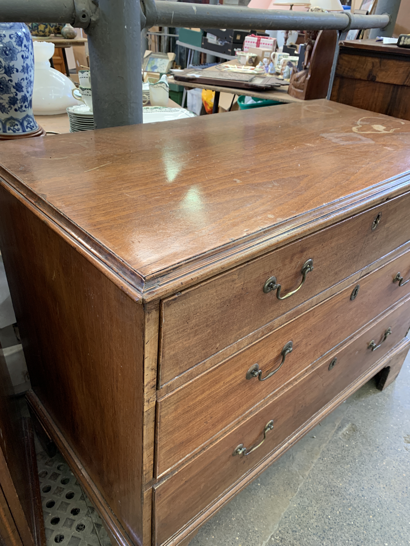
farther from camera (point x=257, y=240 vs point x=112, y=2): Point x=112, y=2
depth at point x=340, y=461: 2.66 m
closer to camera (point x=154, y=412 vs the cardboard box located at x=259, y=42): Point x=154, y=412
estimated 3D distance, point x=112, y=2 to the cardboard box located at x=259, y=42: 3.08 m
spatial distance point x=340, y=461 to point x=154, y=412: 1.40 m
